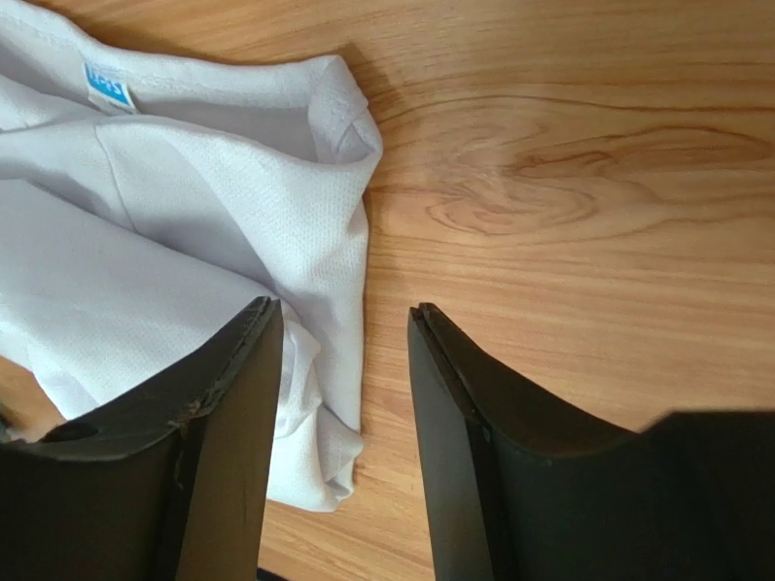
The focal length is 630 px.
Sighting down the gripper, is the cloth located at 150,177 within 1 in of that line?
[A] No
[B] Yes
A
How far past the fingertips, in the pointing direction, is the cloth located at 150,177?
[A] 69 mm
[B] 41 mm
A
